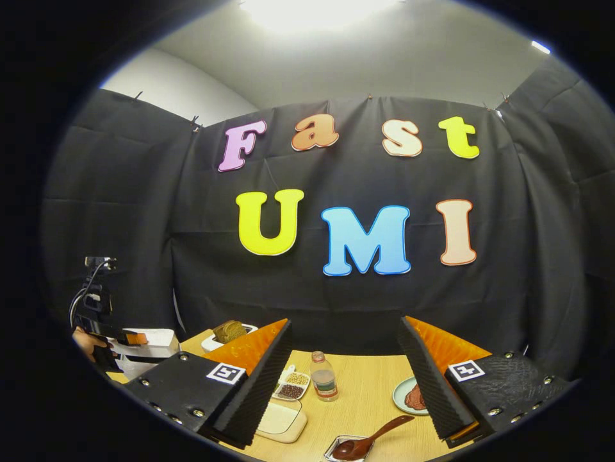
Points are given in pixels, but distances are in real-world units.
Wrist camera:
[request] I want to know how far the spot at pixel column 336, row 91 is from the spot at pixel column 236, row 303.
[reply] 2456 millimeters
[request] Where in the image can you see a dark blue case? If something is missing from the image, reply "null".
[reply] null
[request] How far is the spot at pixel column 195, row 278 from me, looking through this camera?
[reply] 921 millimeters
